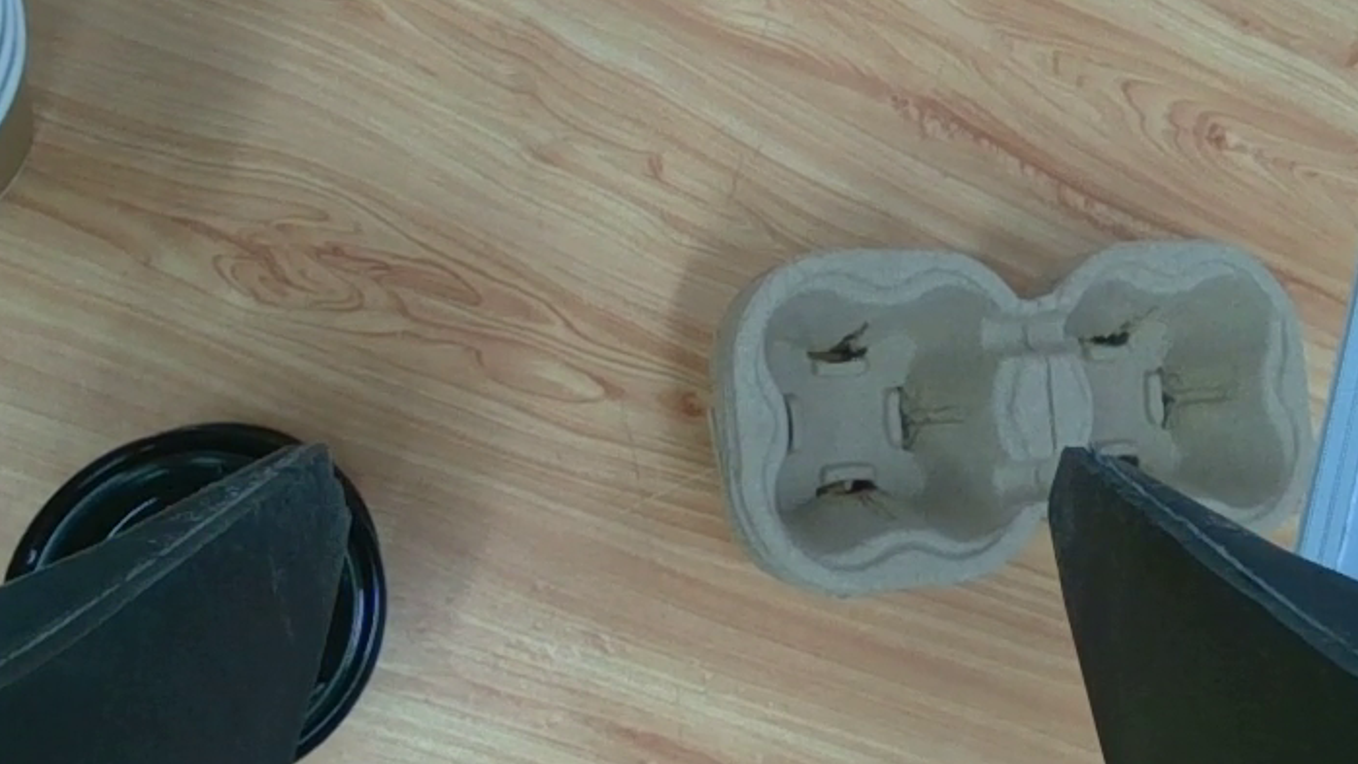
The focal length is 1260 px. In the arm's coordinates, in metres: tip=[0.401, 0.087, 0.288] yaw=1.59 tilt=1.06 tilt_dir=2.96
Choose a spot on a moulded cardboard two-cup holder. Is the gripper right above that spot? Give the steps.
Moulded cardboard two-cup holder: at (916, 385)
Where the gripper would land: (425, 506)
Gap right in the picture: about 0.161 m
Gap up in the picture: about 0.041 m
Picture right, in the arm's axes = (cos(yaw), sin(yaw)) = (cos(1.59), sin(1.59)) = (-0.019, 1.000)
Picture up, in the arm's axes = (-sin(yaw), cos(yaw)) = (-1.000, -0.019)
Move = gap right * picture right + gap up * picture up = 0.161 * (-0.019, 1.000) + 0.041 * (-1.000, -0.019) = (-0.044, 0.160) m
Goal = tip + move = (0.401, 0.087) + (-0.044, 0.160) = (0.357, 0.247) m
Length of the move = sqrt((-0.044)^2 + 0.160^2) = 0.166 m
Lined up (within 0.02 m)? 0.166 >= 0.02, so no
